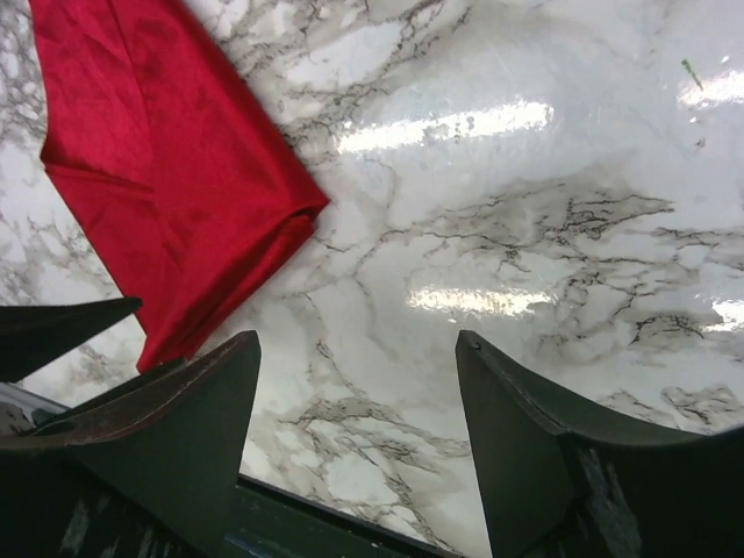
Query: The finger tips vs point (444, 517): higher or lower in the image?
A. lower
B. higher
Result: B
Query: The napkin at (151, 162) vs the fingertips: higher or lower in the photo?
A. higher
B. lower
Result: A
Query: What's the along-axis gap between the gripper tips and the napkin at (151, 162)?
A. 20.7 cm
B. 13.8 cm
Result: A
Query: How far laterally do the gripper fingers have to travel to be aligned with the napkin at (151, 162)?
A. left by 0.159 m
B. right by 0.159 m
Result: A
